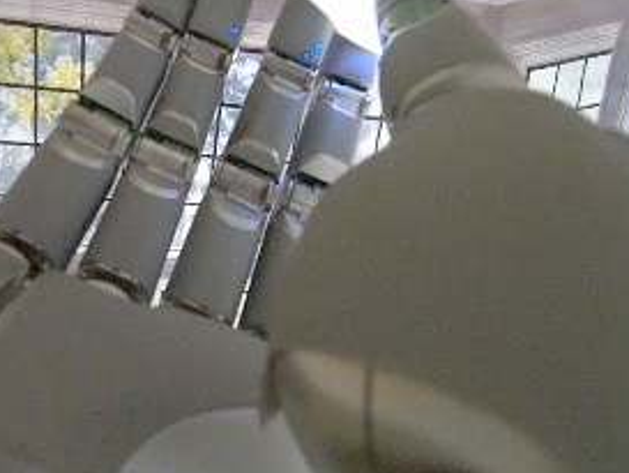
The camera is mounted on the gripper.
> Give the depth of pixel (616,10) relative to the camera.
84.0 cm
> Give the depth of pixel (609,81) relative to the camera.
88.4 cm
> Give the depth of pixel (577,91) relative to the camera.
86.4 cm
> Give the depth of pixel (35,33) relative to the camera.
52.7 cm
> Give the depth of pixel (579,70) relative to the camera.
85.2 cm
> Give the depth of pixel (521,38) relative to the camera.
78.6 cm
